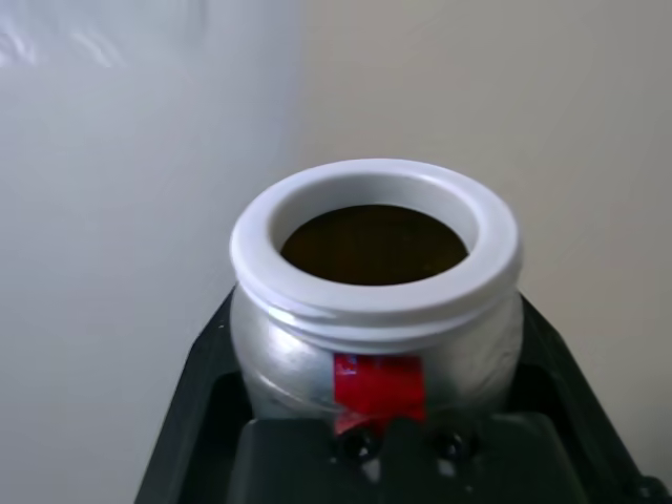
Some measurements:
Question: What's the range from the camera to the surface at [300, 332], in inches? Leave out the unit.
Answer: 2.5

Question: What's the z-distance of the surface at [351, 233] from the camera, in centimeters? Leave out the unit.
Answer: 9.4

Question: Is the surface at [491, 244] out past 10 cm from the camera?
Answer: no

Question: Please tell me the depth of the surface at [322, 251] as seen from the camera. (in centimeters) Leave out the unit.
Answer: 9.5

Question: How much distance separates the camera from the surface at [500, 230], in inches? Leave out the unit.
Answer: 2.9

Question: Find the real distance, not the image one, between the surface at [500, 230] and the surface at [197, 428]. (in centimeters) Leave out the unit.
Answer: 6.1

